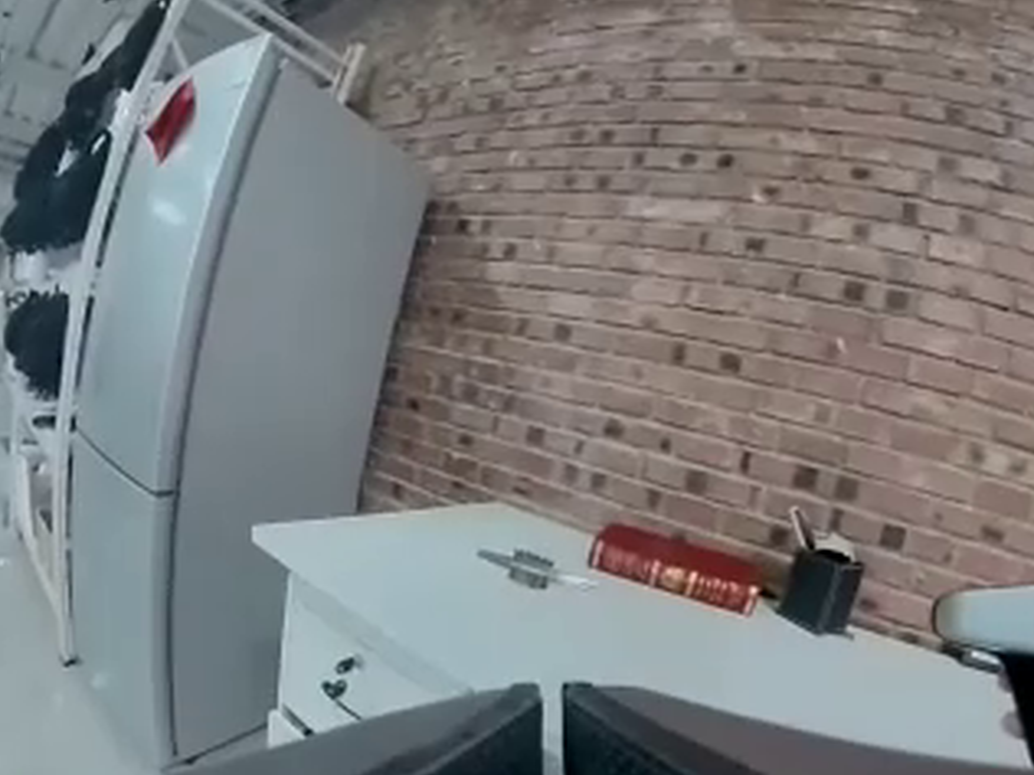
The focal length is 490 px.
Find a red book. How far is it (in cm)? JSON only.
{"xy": [623, 551], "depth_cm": 76.8}
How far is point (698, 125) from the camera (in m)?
0.909
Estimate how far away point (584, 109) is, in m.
1.029
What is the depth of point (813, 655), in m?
0.603
